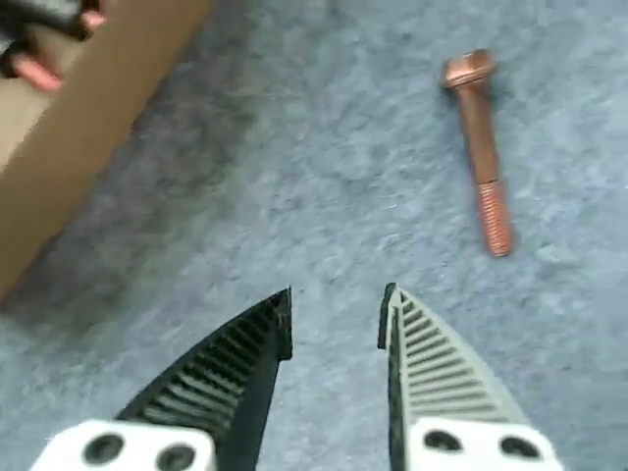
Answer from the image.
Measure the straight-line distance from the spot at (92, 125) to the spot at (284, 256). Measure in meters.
0.084 metres
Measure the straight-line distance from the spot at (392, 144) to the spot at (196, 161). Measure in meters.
0.078 metres
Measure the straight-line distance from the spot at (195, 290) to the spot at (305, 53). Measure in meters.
0.106 metres
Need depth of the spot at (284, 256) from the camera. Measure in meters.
0.184 metres
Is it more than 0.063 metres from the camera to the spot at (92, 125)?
Yep
